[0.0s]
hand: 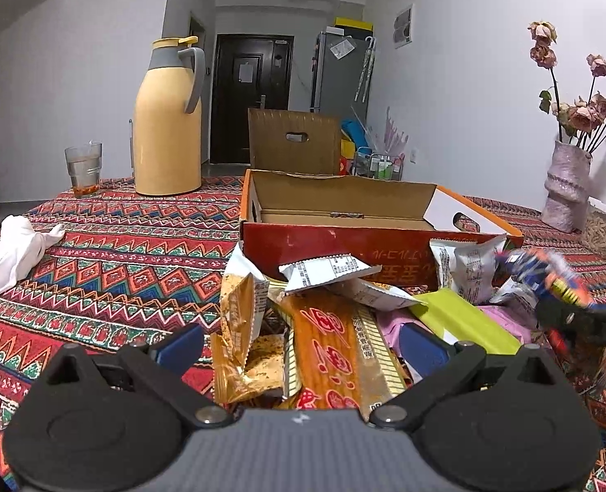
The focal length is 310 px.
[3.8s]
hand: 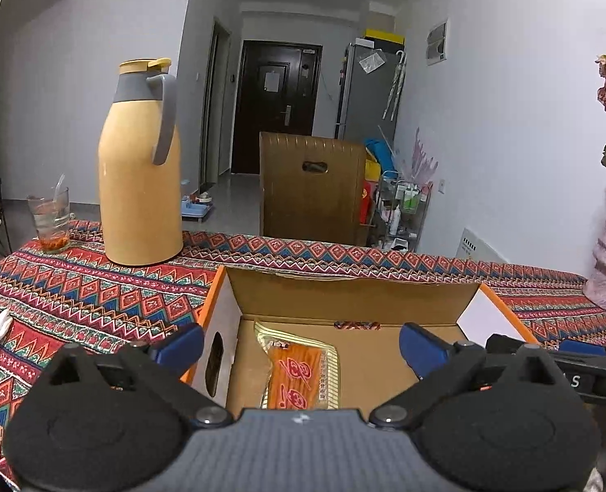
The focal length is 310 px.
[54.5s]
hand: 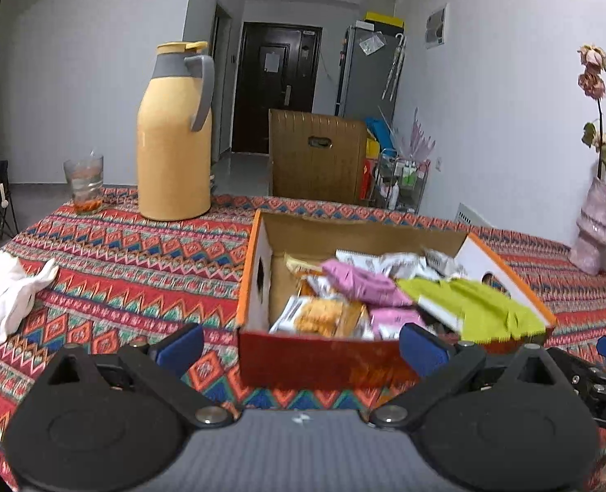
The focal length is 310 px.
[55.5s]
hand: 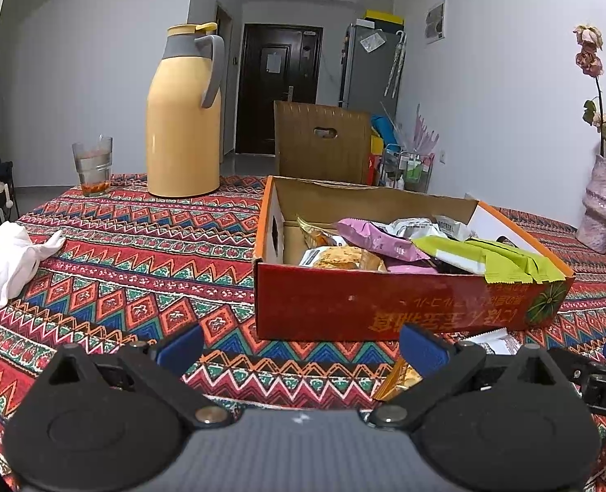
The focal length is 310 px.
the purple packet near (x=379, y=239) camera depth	28.5 cm.
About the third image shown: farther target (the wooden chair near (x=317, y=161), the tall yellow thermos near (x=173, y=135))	The wooden chair.
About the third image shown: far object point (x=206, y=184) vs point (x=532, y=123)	Point (x=532, y=123).
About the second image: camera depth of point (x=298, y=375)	24.8 cm.
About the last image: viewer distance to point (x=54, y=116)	213.8 cm.
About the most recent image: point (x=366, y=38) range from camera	238.1 cm.
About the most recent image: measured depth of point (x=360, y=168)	115.3 cm.
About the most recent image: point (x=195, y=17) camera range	205.8 cm.
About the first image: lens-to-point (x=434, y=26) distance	140.6 cm.
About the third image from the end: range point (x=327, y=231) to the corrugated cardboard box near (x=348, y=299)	77.0 cm.
